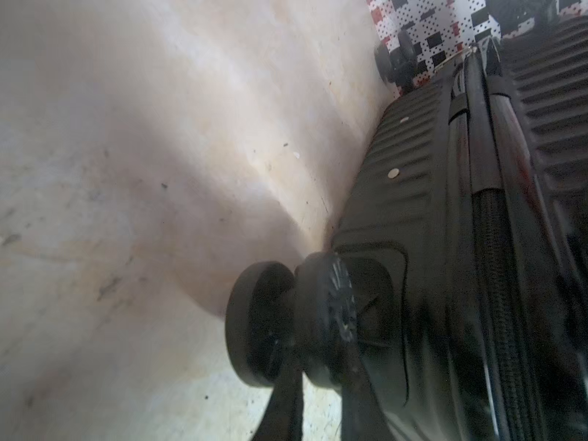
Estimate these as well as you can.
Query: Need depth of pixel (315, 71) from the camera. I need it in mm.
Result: 226
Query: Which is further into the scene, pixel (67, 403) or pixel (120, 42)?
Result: pixel (120, 42)
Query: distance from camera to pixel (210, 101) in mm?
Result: 140
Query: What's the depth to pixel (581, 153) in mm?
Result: 121
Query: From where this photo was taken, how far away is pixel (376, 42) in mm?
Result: 373
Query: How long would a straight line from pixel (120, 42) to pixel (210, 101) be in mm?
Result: 40
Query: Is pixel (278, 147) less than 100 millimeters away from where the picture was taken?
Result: no
